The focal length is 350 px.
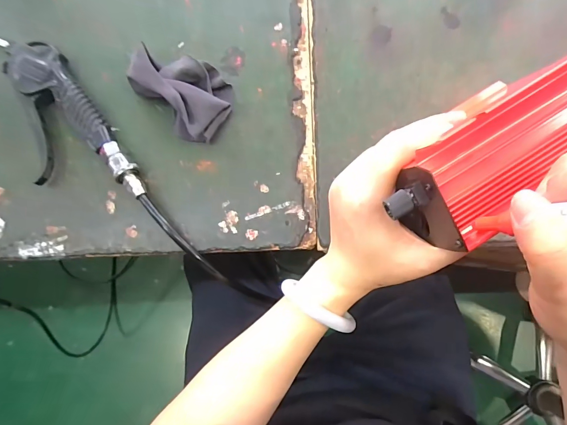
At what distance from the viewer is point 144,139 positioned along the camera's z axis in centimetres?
35.5

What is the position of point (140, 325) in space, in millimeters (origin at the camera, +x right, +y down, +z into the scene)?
(-423, 344, 1040)

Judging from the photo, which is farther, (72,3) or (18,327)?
(18,327)

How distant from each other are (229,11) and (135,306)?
0.899 m

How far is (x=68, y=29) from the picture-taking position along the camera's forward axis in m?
0.372

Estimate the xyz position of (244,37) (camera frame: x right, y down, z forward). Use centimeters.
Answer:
(-3.6, -17.0, 36.7)

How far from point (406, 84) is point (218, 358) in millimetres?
318

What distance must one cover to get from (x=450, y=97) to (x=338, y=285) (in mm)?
220

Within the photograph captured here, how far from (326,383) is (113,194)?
321 mm

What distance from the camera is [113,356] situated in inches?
39.94

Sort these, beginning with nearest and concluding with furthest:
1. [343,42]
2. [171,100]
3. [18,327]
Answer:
[171,100] < [343,42] < [18,327]

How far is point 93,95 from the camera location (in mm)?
352

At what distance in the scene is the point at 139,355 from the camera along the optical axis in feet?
3.470

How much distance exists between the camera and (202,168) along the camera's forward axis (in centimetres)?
34.9

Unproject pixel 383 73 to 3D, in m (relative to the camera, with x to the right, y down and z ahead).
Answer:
(0.100, -0.135, 0.350)

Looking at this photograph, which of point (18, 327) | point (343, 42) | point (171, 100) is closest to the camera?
point (171, 100)

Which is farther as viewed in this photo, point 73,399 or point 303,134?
point 73,399

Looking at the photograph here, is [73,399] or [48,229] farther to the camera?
[73,399]

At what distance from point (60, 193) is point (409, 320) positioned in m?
0.441

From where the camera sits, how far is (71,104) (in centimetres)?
34.1

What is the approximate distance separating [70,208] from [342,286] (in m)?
0.263

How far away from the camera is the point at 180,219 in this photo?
0.343 metres

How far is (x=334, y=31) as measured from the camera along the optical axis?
0.362 metres
